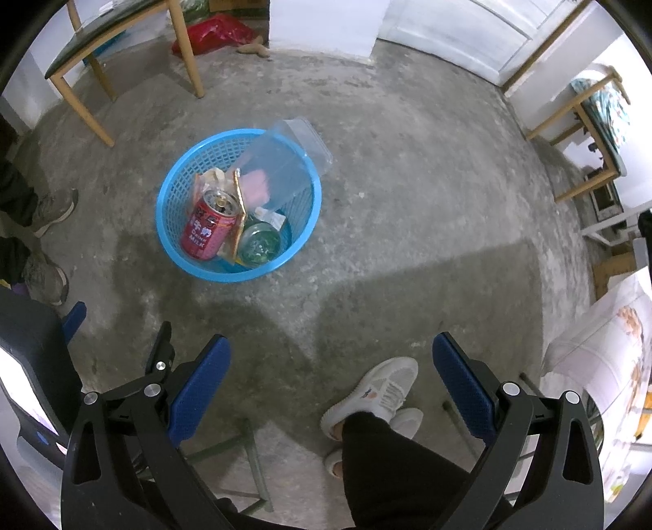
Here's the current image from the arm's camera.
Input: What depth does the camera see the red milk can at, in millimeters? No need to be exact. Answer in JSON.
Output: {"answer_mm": 292}
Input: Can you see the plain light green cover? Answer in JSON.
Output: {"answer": false}
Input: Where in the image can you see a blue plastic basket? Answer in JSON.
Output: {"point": [175, 195]}
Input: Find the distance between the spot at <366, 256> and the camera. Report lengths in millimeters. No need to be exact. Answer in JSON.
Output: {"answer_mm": 547}
